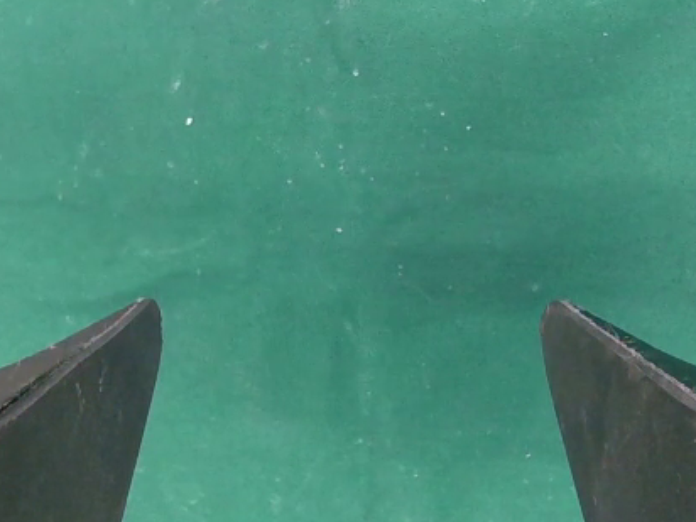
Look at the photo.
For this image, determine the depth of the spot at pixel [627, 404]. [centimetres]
The camera is 10 centimetres from the spot at pixel [627, 404].
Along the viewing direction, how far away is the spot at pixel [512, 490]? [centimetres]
22 centimetres or so.
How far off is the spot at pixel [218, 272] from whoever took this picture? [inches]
The camera is 9 inches from the spot at pixel [218, 272].
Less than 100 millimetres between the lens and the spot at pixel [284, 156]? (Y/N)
N.
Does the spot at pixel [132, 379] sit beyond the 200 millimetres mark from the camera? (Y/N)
N.
